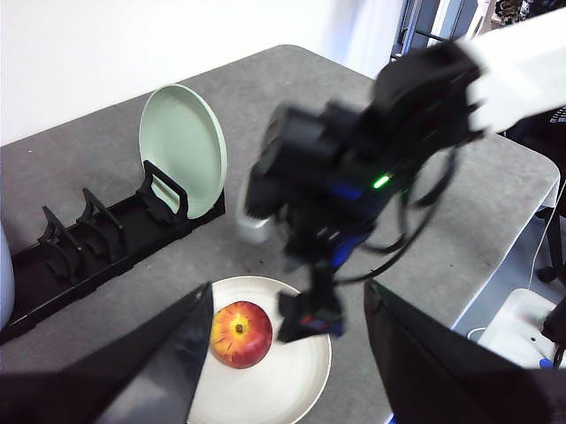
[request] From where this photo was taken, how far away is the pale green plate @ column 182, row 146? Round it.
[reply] 25 inches
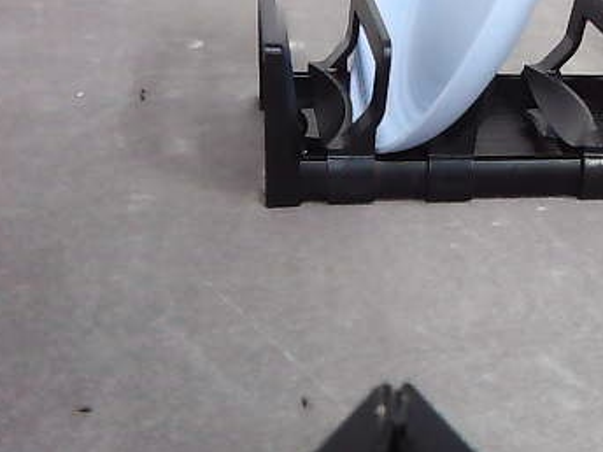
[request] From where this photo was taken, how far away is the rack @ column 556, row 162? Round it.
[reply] 15 inches
